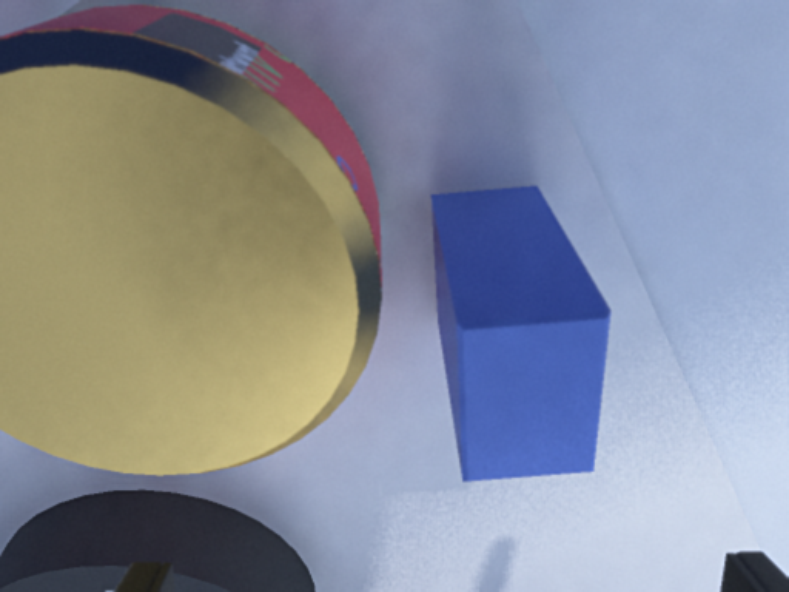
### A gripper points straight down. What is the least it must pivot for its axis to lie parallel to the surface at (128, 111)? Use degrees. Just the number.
90

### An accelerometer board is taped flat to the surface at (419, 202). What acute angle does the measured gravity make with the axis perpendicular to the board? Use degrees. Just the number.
0

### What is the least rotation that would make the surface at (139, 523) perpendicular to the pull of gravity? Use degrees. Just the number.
90

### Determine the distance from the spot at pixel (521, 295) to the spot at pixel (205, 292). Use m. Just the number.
0.051

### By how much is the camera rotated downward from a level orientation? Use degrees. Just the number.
59

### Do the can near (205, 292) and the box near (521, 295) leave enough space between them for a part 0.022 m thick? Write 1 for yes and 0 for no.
0

